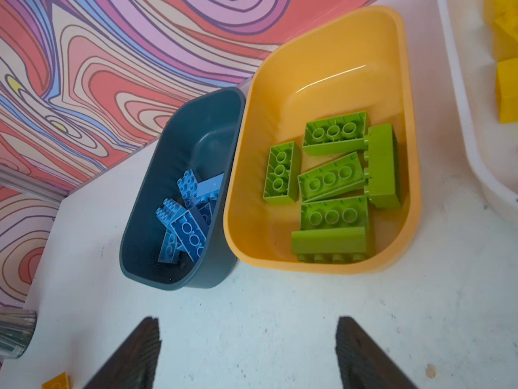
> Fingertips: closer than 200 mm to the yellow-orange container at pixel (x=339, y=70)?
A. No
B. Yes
A. No
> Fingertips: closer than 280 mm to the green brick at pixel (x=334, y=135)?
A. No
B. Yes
B. Yes
